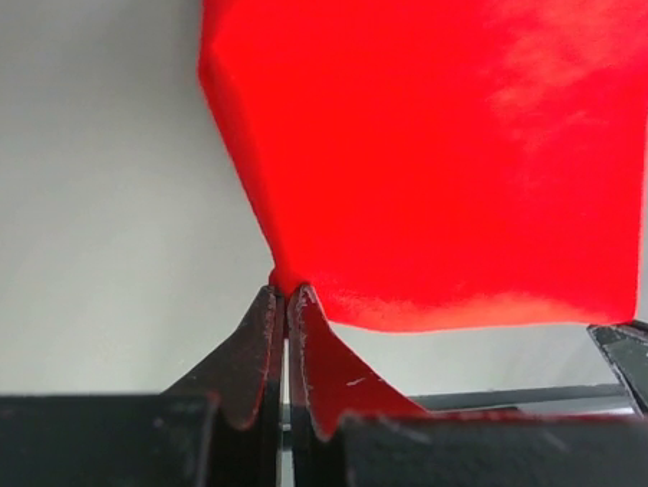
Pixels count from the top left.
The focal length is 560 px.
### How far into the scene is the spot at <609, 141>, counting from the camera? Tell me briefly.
In this image, the depth of the spot at <609, 141> is roughly 27.3 cm.

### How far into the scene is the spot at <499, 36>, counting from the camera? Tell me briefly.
In this image, the depth of the spot at <499, 36> is roughly 22.5 cm.

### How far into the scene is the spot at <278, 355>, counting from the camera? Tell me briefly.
In this image, the depth of the spot at <278, 355> is roughly 9.7 cm.

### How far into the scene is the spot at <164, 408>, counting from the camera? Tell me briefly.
In this image, the depth of the spot at <164, 408> is roughly 3.3 cm.

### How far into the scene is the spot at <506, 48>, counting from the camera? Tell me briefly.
In this image, the depth of the spot at <506, 48> is roughly 23.1 cm.

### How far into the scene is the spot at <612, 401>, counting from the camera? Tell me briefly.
In this image, the depth of the spot at <612, 401> is roughly 56.5 cm.

